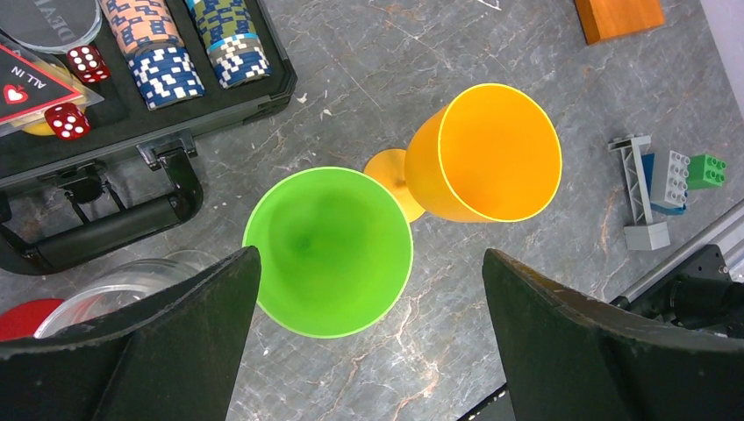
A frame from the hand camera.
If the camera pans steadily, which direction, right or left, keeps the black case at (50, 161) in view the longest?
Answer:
left
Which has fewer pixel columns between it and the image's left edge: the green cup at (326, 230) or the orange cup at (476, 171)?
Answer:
the green cup
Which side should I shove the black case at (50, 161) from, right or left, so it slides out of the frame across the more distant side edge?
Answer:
left
